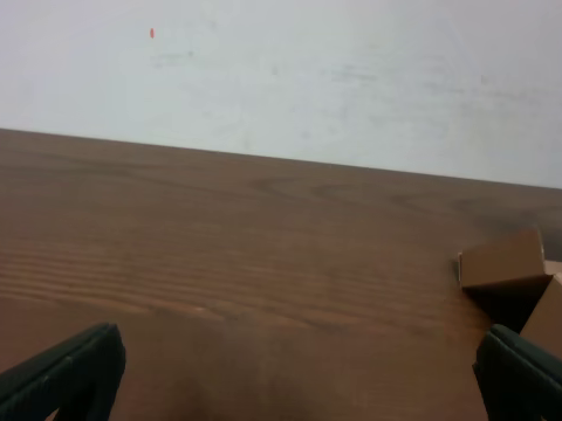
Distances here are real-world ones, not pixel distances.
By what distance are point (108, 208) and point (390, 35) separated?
0.424 metres

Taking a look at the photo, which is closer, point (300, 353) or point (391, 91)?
point (300, 353)

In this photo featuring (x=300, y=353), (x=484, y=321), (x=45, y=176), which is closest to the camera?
(x=300, y=353)

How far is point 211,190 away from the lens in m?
0.510

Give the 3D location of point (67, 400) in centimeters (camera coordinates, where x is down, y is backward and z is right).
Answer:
(3.8, -7.8, -4.3)

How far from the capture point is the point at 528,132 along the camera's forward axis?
55.9 cm

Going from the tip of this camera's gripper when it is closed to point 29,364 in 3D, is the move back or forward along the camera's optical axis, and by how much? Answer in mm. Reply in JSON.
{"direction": "back", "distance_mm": 23}

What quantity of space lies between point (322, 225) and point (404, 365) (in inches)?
7.93

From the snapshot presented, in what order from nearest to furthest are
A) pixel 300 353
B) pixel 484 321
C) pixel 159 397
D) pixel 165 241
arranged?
pixel 159 397 → pixel 300 353 → pixel 484 321 → pixel 165 241

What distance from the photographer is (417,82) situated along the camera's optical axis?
0.534 metres

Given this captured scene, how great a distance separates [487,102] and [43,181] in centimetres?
61.5

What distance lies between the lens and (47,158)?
1.776 feet

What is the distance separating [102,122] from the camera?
0.600m

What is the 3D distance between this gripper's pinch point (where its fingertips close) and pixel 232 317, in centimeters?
24.0

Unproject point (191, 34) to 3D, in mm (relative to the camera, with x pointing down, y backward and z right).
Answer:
(-243, -527, -123)

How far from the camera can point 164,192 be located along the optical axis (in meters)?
0.493

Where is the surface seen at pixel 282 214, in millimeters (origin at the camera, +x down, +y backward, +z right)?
(5, -474, 3)

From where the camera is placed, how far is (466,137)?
0.569 meters

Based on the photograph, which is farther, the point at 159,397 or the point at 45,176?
the point at 45,176

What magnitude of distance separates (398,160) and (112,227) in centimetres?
42.1

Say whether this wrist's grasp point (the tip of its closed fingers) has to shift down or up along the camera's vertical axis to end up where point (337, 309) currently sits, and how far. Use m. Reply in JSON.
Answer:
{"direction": "down", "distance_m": 0.056}

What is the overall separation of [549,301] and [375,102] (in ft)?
1.255

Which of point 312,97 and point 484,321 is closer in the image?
point 484,321

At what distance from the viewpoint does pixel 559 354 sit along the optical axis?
0.731 ft

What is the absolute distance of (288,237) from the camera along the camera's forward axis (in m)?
0.431

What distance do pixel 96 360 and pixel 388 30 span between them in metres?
0.533

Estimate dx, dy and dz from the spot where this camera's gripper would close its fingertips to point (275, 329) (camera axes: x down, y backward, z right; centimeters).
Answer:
(6.5, -22.2, -0.7)
